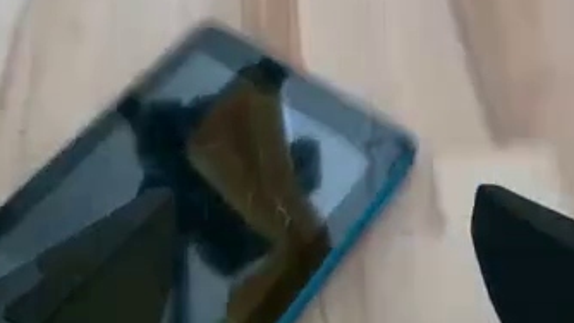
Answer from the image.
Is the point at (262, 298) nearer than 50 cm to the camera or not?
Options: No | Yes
Yes
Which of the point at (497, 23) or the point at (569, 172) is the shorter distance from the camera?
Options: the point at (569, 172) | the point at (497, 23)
the point at (569, 172)
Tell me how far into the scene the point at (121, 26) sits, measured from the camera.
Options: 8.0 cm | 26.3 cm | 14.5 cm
26.3 cm
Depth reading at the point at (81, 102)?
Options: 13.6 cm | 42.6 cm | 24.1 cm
24.1 cm
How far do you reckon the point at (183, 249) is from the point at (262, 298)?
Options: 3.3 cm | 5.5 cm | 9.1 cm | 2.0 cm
3.3 cm
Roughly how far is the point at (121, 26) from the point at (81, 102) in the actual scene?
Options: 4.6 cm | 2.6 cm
4.6 cm
